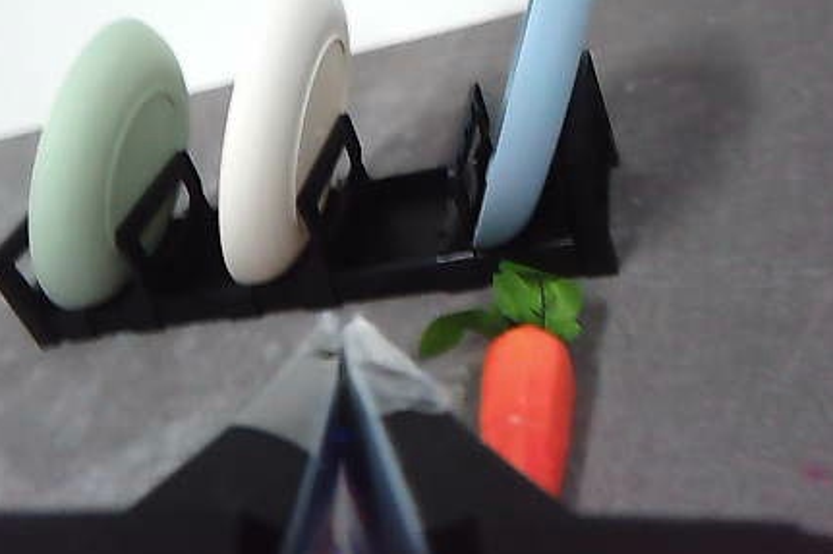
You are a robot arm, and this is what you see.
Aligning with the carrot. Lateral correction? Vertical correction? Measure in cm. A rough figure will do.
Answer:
8 cm to the right and 14 cm down.
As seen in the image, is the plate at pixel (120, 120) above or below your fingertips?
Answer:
Above.
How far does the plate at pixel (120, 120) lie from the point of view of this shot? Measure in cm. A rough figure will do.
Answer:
53 cm.
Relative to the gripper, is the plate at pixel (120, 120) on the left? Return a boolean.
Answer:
True
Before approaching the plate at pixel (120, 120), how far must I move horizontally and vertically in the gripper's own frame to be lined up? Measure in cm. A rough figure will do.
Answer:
13 cm to the left and 9 cm down.
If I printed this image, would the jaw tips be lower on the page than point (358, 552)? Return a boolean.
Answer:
False.
